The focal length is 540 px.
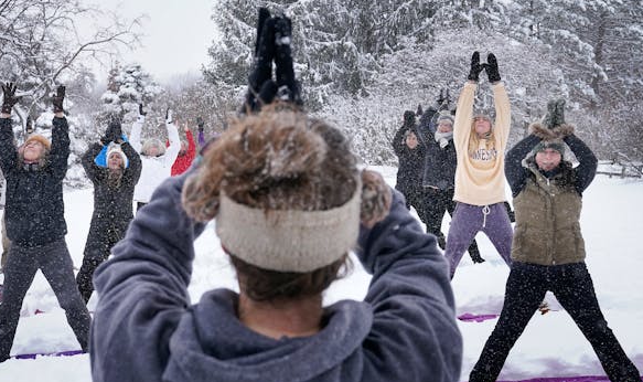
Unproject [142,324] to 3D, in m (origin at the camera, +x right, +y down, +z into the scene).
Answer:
(-0.33, 0.24, 0.98)

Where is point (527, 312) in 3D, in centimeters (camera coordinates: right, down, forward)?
(119, 70, 313)

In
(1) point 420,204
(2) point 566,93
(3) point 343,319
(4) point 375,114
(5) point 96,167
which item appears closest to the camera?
(3) point 343,319

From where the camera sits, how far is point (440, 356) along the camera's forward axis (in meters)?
1.01

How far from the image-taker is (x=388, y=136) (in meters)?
15.8

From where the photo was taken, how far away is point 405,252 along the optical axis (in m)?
1.18

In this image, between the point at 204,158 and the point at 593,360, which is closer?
the point at 204,158

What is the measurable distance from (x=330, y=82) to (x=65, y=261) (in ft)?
67.8

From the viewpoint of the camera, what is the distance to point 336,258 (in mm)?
972

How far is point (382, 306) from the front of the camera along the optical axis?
108 cm

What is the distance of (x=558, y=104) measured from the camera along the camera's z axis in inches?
135

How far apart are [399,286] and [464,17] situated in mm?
22630

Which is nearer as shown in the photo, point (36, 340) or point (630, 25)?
point (36, 340)

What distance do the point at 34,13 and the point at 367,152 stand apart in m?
9.38

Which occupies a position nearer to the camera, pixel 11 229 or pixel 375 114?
pixel 11 229

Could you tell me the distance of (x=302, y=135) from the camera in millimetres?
927

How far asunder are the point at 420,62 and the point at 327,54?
5.90 m

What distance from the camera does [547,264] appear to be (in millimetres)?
3208

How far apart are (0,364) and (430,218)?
449 cm

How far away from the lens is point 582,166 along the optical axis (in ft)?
10.9

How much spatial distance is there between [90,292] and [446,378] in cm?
453

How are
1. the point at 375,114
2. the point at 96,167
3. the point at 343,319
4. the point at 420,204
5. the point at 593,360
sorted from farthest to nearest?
the point at 375,114 > the point at 420,204 > the point at 96,167 > the point at 593,360 > the point at 343,319

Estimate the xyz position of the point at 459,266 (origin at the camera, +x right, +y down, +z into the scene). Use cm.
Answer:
(146, 80, 572)
